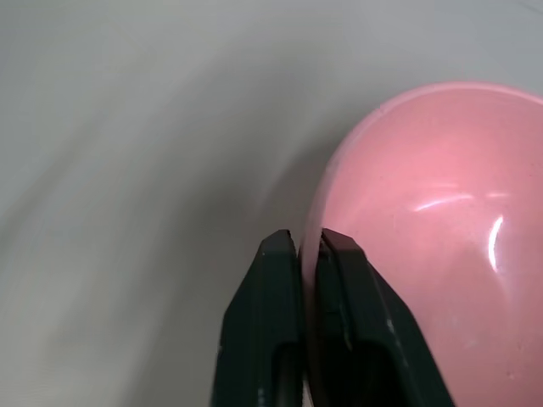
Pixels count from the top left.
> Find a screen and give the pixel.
I can't tell, because I don't see any screen.
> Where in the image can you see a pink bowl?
x=425, y=212
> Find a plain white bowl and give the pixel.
There isn't a plain white bowl in this view.
